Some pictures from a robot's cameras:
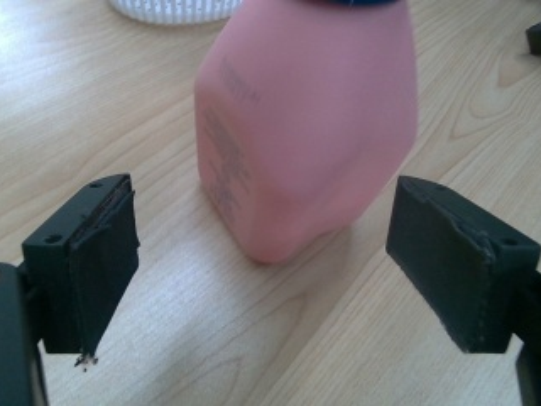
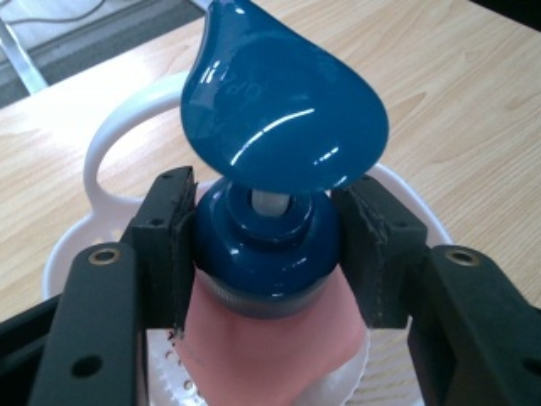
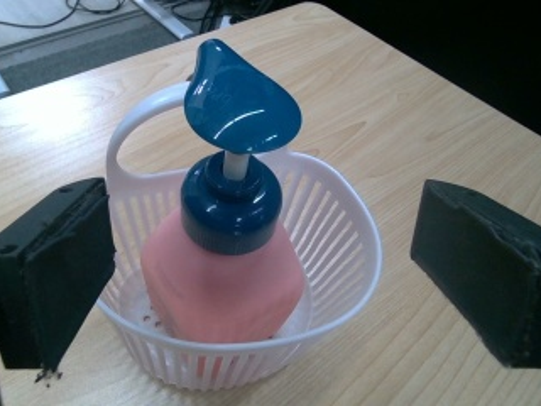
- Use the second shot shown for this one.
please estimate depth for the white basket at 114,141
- 0.106 m
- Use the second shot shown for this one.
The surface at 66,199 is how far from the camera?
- 0.248 m
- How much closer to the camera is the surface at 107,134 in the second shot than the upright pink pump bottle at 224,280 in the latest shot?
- 0.036 m
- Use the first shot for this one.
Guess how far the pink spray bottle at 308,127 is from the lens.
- 0.106 m
